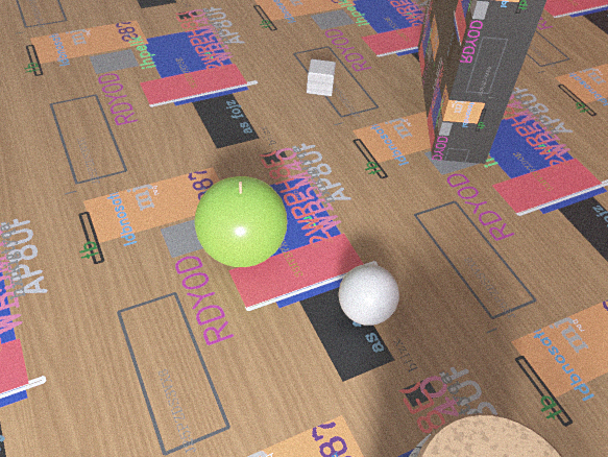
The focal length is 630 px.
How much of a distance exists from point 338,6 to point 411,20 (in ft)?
0.311

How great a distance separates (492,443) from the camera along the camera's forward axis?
29.4cm

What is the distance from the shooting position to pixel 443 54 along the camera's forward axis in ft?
1.981

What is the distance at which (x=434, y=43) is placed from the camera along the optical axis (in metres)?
0.654

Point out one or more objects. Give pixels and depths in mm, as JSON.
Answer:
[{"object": "ball", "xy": [368, 294], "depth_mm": 461}, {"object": "cube", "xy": [320, 77], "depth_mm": 663}]

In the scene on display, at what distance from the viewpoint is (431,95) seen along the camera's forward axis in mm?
650

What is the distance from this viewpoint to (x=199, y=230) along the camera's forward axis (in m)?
0.491

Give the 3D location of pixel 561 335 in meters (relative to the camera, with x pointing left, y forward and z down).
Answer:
(-0.206, 0.497, 0.085)

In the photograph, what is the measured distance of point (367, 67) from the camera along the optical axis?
2.364 feet

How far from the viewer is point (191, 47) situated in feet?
2.375

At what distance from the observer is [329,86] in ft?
2.197

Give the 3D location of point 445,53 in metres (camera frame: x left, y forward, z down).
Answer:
(-0.135, 0.595, -0.167)

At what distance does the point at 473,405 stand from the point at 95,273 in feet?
1.020
